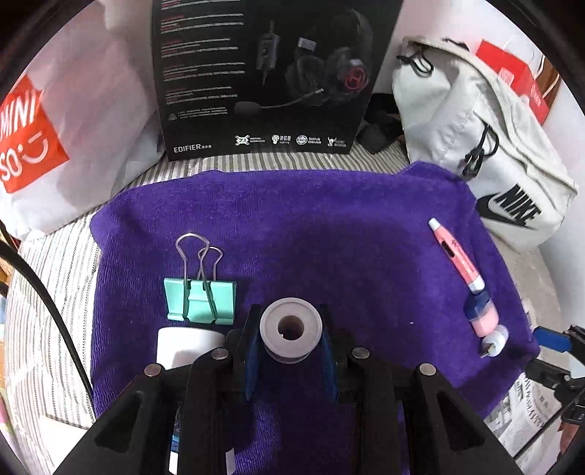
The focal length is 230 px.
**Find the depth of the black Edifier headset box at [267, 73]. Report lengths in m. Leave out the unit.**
0.146

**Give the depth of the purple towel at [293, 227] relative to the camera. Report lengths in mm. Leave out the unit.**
167

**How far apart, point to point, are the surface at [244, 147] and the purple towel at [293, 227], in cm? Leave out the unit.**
11.3

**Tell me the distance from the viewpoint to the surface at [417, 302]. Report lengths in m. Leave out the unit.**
0.150

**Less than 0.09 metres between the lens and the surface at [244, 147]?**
nope

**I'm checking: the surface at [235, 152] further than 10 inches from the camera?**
nope

